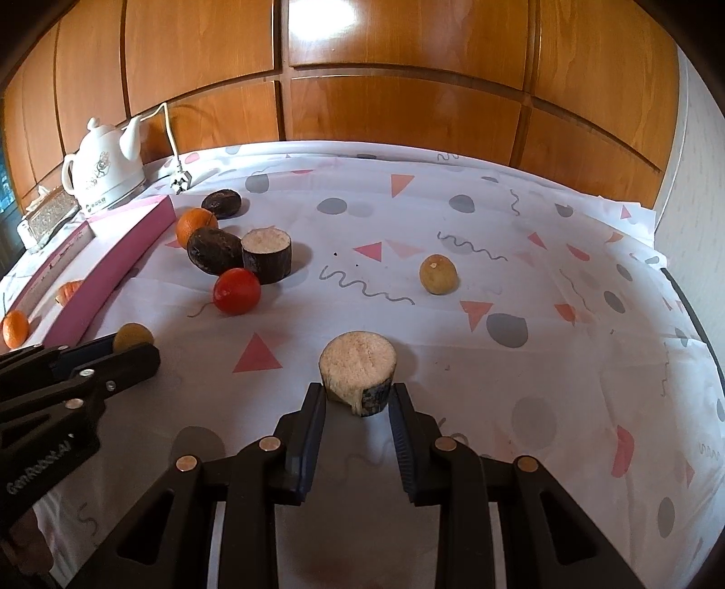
Estimate depth: the small tan fruit at <439, 277>.
a. 7 inches
b. 14 inches
=> a. 7 inches
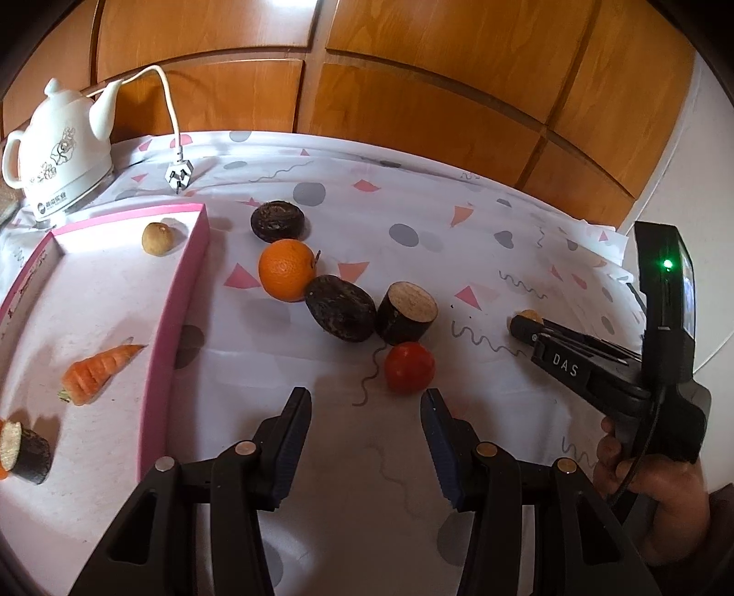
Estimate depth: the dark brown rounded root at <406, 313>.
a. 14 inches
b. 6 inches
=> b. 6 inches
